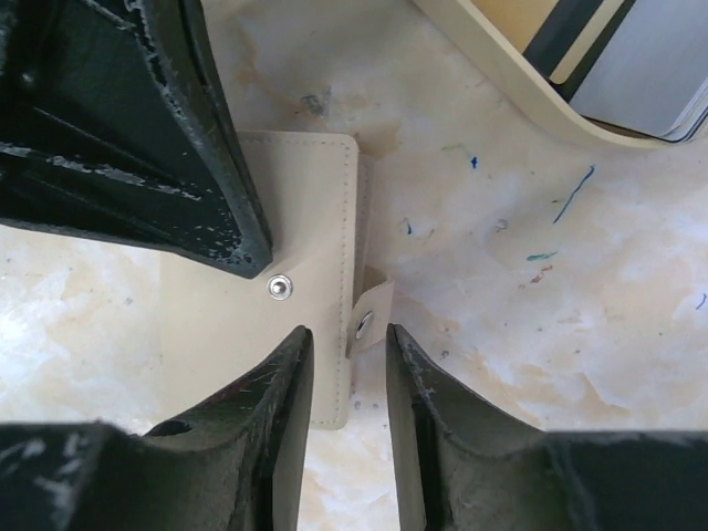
**Question:** Where in the image can you see the loose snap strap?
**Answer:** (364, 321)

**Question:** please estimate depth for the point at (297, 320)
**Answer:** Maybe 167mm.

**Question:** Tell me how far into the scene the snap stud @ (278, 288) sits, measured from the camera.
**Answer:** Around 166mm.

**Question:** How far from the camera would you say the card holder @ (225, 321) is?
**Answer:** Looks like 172mm.

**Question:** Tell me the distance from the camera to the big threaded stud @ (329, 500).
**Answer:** I don't see any big threaded stud in this image.

**Question:** Where in the image can you see a shallow cream-rimmed tin?
**Answer:** (539, 93)

